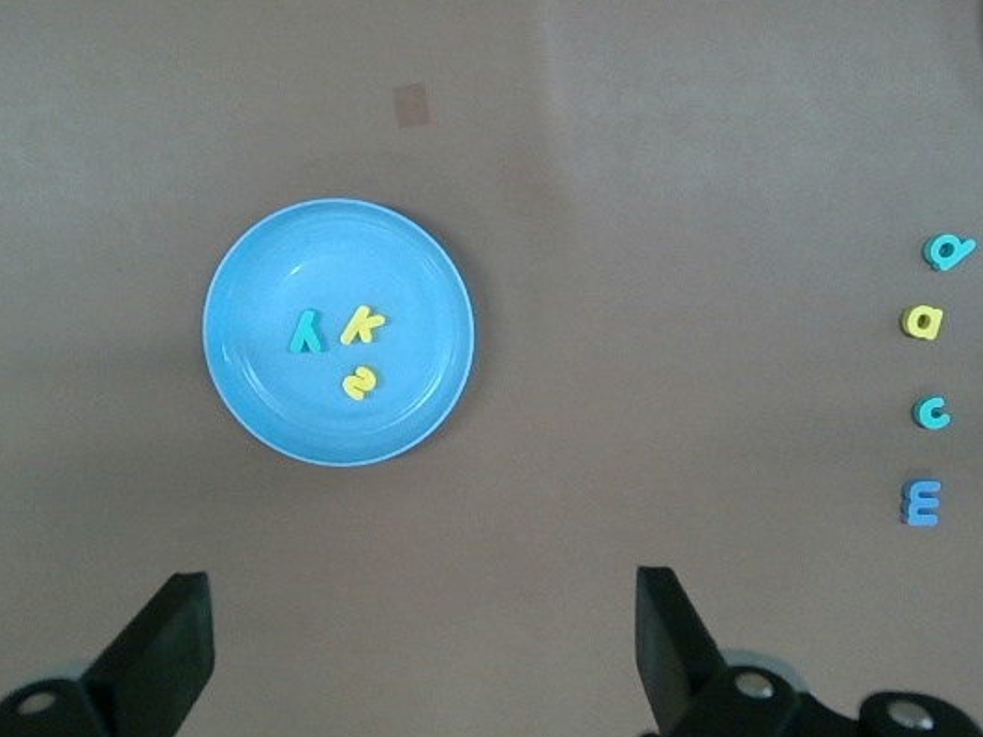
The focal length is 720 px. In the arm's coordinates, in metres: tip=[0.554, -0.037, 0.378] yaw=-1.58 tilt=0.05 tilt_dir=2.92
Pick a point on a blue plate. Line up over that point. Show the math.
Blue plate: pixel (337, 404)
Spot straight below the gripper: (464, 327)
Error right in the picture ≈ -0.098 m
Error up in the picture ≈ -0.059 m
Picture right, in the arm's axes = (cos(yaw), sin(yaw)) = (cos(-1.58), sin(-1.58)) = (-0.009, -1.000)
Picture up, in the arm's axes = (-sin(yaw), cos(yaw)) = (1.000, -0.009)
Move = error right * picture right + error up * picture up = -0.098 * (-0.009, -1.000) + (-0.059) * (1.000, -0.009) = (-0.058, 0.099) m
Goal = tip + move = (0.554, -0.037) + (-0.058, 0.099) = (0.496, 0.062) m
Length of the move = sqrt((-0.058)^2 + 0.099^2) = 0.115 m
Lined up already (within 0.02 m)? 0.115 >= 0.02, so no
